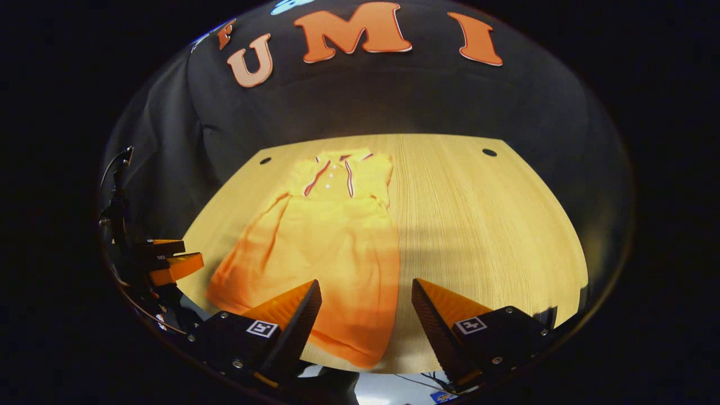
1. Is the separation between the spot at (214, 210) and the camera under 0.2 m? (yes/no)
no
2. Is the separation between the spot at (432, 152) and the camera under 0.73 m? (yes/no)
yes
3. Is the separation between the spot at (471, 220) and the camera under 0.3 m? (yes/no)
yes
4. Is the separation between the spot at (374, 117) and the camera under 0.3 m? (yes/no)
no
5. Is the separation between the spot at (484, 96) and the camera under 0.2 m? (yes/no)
no
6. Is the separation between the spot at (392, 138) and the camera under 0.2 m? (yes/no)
no
